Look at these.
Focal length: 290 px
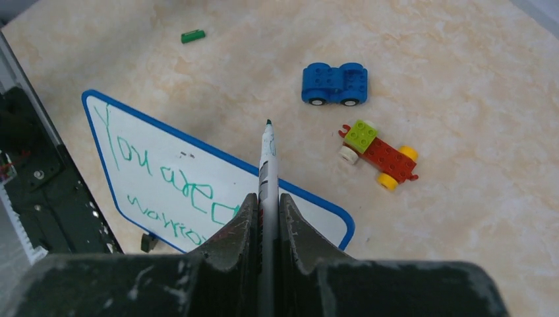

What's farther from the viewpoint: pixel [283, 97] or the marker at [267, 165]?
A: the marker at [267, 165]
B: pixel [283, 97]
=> B
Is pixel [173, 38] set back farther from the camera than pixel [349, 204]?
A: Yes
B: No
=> A
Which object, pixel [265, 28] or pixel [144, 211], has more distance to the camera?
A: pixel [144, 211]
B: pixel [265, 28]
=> B
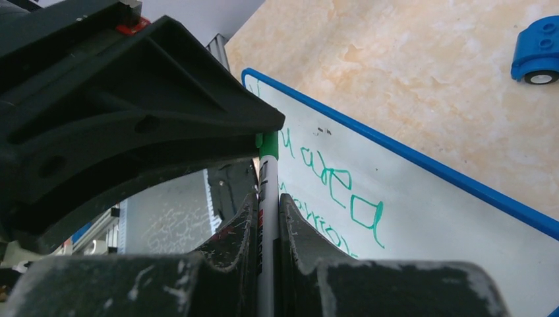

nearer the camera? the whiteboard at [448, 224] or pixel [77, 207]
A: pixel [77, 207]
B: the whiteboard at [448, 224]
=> A
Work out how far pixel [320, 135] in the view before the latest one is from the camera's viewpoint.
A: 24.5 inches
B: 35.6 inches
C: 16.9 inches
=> C
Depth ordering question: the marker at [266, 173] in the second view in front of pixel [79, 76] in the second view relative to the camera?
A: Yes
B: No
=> B
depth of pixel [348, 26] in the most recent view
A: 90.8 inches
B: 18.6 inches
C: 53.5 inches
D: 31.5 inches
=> B
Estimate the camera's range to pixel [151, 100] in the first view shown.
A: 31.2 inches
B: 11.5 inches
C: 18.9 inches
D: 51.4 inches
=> C
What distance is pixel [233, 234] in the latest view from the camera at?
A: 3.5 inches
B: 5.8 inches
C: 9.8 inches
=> A
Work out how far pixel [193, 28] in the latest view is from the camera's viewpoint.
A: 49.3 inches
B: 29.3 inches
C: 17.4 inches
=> B
